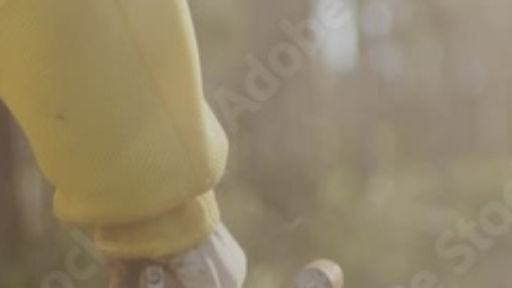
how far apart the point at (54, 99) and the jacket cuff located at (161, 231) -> 12 cm
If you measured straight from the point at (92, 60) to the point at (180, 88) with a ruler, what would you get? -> 6 cm
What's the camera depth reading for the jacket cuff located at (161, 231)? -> 165 cm
